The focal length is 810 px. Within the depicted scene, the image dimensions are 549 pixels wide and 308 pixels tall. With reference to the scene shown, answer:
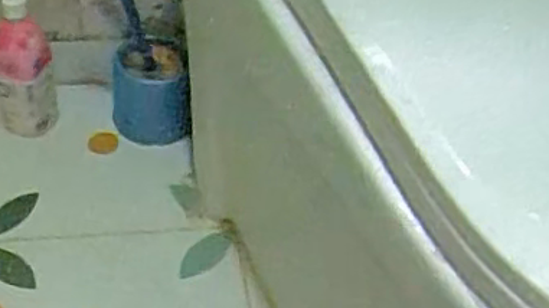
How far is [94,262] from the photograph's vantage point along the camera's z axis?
0.913 metres

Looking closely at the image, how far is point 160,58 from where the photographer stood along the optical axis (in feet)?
3.339

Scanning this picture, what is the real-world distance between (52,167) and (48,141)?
0.112 feet

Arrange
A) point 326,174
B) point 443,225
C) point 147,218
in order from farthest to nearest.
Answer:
point 147,218 → point 326,174 → point 443,225

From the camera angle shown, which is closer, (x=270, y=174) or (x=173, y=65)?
(x=270, y=174)

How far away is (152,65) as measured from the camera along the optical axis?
102.5 cm

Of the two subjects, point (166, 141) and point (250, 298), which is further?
point (166, 141)

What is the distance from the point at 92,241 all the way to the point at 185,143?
18.1 centimetres

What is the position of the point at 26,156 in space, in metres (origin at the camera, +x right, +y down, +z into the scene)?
(-0.324, 0.004, 1.036)

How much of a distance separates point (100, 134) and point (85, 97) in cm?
7.1

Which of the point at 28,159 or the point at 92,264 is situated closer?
the point at 92,264

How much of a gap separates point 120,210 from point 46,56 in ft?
0.696

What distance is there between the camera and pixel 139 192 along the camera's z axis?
38.98 inches

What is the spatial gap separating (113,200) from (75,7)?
25.9cm

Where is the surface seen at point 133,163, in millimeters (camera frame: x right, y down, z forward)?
(-178, 12, 1017)

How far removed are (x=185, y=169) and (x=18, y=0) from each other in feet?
0.946

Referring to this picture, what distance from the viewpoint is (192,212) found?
0.968 meters

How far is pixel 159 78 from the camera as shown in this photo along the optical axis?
1024 mm

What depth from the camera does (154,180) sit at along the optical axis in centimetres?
99.8

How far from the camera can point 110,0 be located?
1.007m

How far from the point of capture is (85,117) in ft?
3.445

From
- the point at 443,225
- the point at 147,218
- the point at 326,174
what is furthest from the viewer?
the point at 147,218

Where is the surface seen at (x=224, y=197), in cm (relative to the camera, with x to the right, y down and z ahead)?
(-6.0, 5.1, 96.3)
